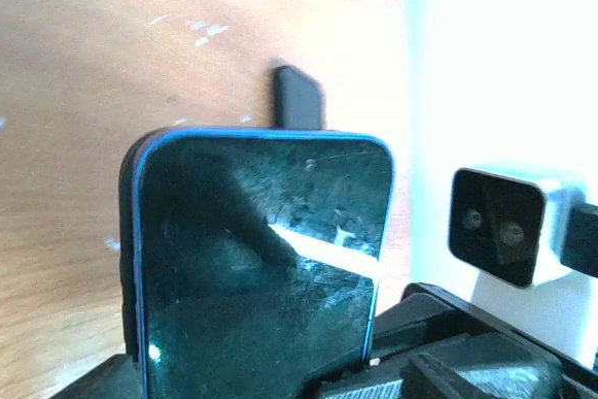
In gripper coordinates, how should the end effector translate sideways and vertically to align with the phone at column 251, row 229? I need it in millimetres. 5 mm left, 29 mm up
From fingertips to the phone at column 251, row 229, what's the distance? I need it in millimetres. 36 mm
